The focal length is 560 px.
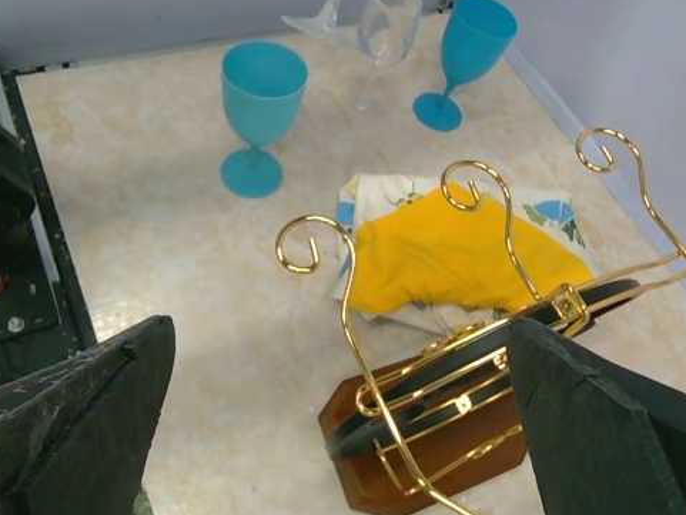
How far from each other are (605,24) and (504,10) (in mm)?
187

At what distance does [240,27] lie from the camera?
852mm

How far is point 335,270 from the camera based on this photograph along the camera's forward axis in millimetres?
639

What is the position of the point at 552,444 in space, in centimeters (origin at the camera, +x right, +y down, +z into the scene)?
(4.5, 4.0, 11.8)

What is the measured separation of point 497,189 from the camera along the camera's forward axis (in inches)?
27.63

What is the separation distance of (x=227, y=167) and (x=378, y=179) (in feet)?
0.599

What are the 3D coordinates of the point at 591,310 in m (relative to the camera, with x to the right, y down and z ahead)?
(0.150, 0.032, 0.334)

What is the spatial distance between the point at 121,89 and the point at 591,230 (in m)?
0.646

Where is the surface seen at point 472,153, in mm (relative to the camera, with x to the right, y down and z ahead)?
(183, -147, 780)

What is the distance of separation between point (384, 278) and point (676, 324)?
1.346 feet

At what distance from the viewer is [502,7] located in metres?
0.685

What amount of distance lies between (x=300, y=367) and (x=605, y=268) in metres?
0.430

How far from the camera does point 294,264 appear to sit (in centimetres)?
63.2

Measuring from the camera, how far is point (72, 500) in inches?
3.80

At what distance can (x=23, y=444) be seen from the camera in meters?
0.082

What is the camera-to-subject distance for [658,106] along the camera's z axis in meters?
0.732

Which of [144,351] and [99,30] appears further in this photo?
[99,30]

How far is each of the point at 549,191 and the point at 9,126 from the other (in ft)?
2.156

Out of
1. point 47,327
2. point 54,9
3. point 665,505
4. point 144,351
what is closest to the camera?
point 665,505

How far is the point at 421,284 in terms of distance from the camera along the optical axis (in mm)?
595

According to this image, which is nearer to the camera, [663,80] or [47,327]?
[47,327]

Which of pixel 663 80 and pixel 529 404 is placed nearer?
pixel 529 404

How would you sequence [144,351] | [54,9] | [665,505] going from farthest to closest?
[54,9] > [144,351] > [665,505]
